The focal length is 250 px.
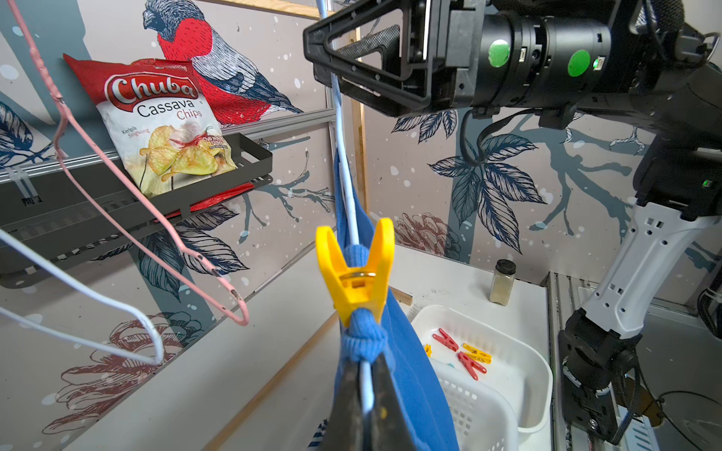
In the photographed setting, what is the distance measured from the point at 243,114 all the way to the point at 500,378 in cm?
80.8

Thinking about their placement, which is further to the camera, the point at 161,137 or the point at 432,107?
the point at 161,137

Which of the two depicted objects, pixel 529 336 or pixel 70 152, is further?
pixel 529 336

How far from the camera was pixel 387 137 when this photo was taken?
848 mm

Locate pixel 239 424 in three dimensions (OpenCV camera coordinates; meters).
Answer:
(-0.213, 0.340, 0.450)

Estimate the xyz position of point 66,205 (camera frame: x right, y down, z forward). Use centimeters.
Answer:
(-44.7, -2.1, 38.6)

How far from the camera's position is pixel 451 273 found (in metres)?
0.764

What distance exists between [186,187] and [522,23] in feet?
1.507

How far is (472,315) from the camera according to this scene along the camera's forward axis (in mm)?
630

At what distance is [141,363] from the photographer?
554 millimetres

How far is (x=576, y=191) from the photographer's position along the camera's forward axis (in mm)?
638

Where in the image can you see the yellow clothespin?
(356, 273)

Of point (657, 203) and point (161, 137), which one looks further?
point (161, 137)

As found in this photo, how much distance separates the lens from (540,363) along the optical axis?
1.506ft

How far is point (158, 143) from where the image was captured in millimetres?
430

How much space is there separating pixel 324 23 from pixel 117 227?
0.392 meters

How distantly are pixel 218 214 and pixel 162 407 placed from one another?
1.308 feet

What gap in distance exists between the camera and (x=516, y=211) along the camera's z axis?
72.9cm
